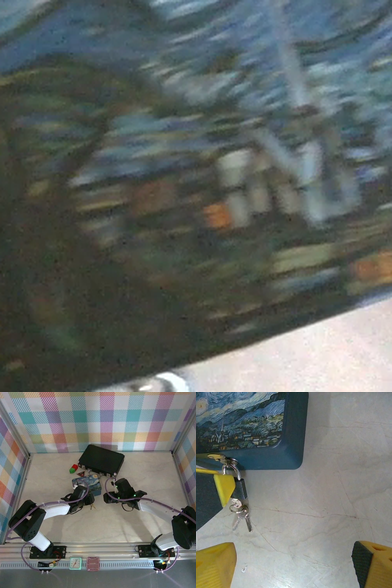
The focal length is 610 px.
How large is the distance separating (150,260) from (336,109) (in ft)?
0.102

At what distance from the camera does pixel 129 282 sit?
0.058m

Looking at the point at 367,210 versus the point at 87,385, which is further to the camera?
the point at 367,210

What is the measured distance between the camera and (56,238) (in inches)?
2.16

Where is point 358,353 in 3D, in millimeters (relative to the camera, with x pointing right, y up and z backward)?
(44, -43, -172)

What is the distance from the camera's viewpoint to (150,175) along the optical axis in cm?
6.1

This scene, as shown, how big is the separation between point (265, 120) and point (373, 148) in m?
0.016

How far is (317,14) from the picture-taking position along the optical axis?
77 mm

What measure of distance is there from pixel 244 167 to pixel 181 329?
1.9 cm

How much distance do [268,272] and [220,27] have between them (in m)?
0.027

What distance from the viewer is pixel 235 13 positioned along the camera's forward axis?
0.071 meters

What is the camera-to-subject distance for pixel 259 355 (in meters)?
0.154

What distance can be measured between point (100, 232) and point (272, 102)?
0.026 m

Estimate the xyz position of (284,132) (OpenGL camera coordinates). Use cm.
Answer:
(0.9, 0.7, -7.1)

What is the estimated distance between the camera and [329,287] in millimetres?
70

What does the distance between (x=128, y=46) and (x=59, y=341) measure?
0.030 m

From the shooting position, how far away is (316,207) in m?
0.071

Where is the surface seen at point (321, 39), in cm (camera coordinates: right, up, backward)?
(1.4, 1.8, -7.7)

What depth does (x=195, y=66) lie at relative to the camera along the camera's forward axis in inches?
2.61
